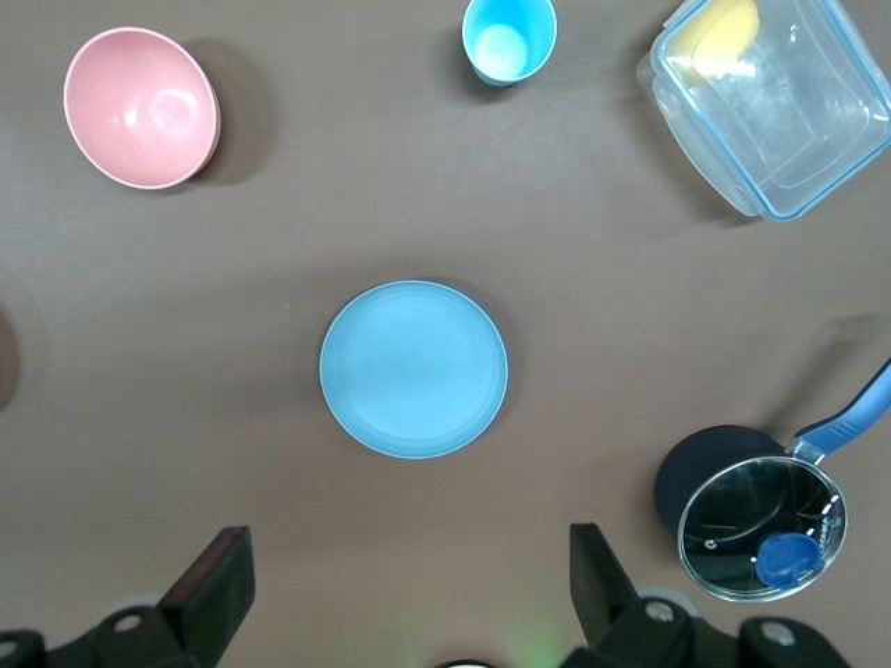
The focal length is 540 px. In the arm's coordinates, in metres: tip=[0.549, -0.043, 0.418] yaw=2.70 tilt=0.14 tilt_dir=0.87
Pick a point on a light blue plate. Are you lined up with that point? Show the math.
Light blue plate: pixel (414, 368)
Where the gripper would land: (448, 294)
Error right in the image ~ -0.038 m
Error up in the image ~ -0.082 m
Image right, in the arm's axes = (cos(yaw), sin(yaw)) = (cos(2.70), sin(2.70)) = (-0.904, 0.427)
Image up, in the arm's axes = (-sin(yaw), cos(yaw)) = (-0.427, -0.904)
Move = error right * image right + error up * image up = -0.038 * (-0.904, 0.427) + (-0.082) * (-0.427, -0.904) = (0.069, 0.058) m
New position = tip + move = (0.549, -0.043) + (0.069, 0.058) = (0.618, 0.015) m
Distance to move = sqrt(0.069**2 + 0.058**2) = 0.090 m
Lined up (within 0.02 m)? 0.090 >= 0.02, so no
